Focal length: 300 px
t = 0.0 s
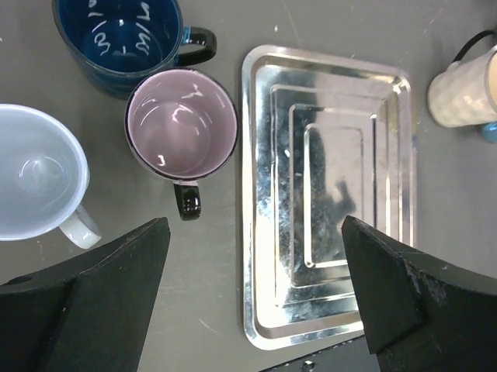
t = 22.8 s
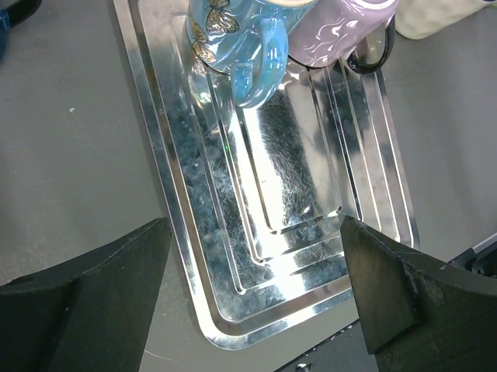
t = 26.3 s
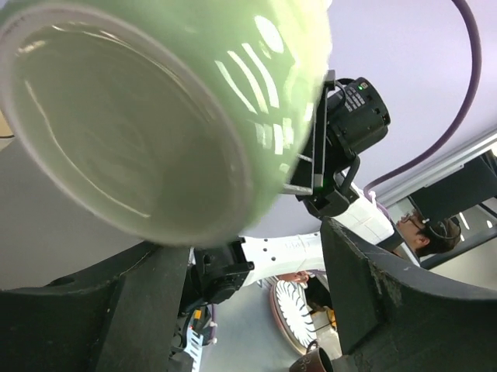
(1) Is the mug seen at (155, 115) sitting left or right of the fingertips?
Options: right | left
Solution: left
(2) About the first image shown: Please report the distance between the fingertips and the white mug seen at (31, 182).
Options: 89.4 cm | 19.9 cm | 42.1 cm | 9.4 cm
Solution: 19.9 cm
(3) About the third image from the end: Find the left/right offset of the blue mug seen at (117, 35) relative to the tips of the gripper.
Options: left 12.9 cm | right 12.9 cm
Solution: left 12.9 cm
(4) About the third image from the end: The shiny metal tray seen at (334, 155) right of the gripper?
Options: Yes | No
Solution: Yes
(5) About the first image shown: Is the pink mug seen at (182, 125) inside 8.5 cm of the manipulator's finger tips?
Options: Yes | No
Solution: No
